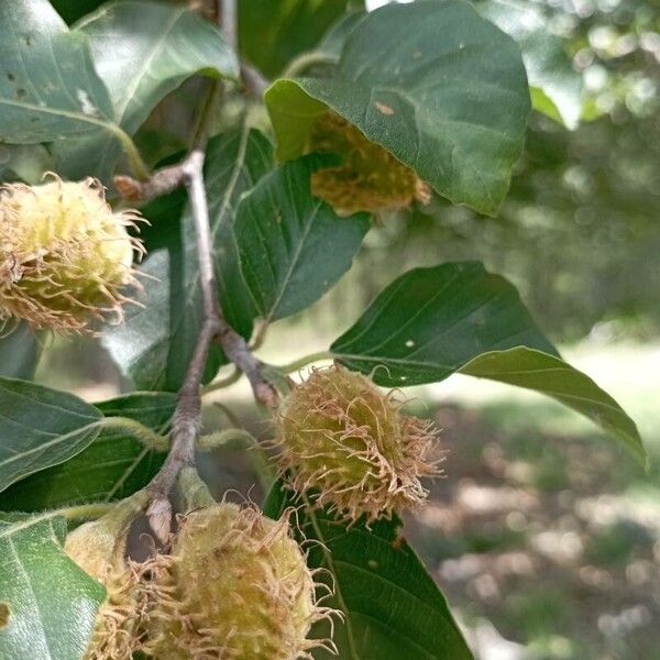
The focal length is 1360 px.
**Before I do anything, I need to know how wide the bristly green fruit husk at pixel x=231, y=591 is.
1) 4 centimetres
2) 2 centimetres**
2

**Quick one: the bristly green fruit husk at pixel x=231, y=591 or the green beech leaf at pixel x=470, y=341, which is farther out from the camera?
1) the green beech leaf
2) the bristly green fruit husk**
1

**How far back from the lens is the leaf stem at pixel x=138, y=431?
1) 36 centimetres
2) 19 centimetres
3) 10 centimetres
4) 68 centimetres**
2

